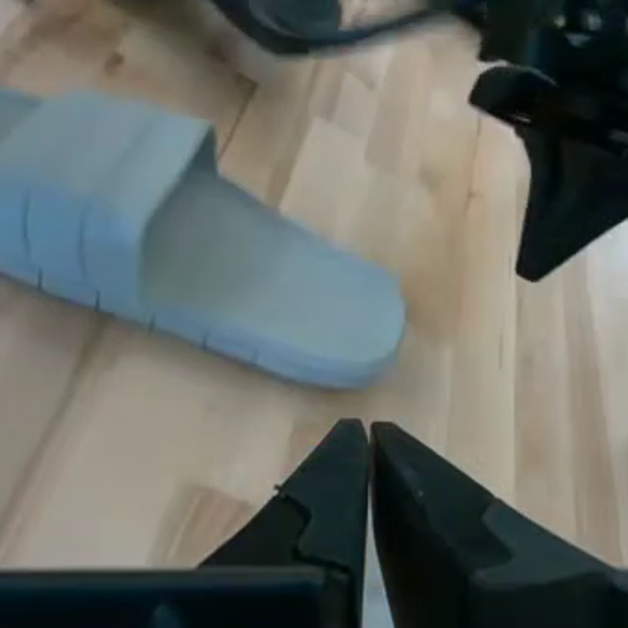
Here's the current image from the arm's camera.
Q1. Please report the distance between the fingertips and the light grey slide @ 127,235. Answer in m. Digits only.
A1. 0.178

